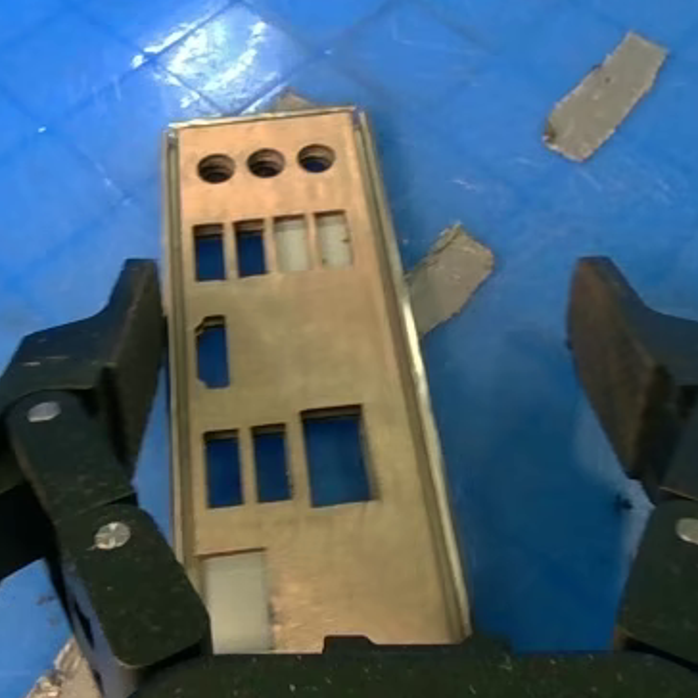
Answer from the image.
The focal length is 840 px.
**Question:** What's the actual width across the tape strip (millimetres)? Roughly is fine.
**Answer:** 12 millimeters.

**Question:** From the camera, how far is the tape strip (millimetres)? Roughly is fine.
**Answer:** 167 millimeters.

